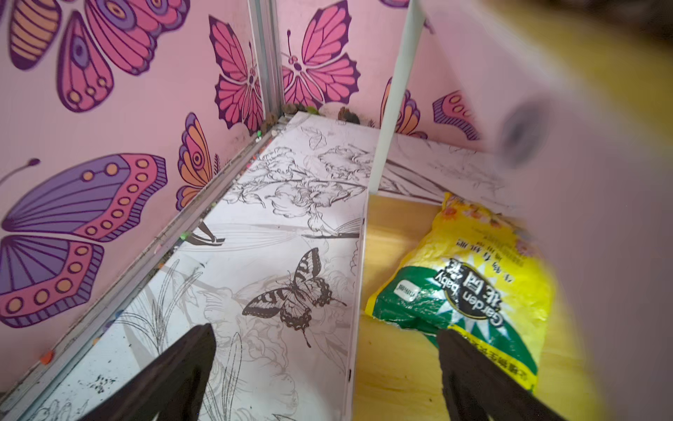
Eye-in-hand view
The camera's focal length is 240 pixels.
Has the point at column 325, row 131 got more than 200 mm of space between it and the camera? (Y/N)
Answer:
Y.
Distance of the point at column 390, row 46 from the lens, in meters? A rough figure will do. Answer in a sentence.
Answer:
From the viewpoint of this photo, the point at column 390, row 46 is 0.35 m away.
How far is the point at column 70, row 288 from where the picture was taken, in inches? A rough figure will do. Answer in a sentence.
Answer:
Along the camera's viewing axis, the point at column 70, row 288 is 9 in out.
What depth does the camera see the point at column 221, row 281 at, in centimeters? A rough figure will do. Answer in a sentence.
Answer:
The camera sees the point at column 221, row 281 at a depth of 23 cm.
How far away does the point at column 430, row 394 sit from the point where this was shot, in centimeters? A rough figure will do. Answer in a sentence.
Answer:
The range from the camera to the point at column 430, row 394 is 14 cm.
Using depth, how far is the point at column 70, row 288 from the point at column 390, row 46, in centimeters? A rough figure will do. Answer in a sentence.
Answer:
distance from the point at column 70, row 288 to the point at column 390, row 46 is roughly 48 cm
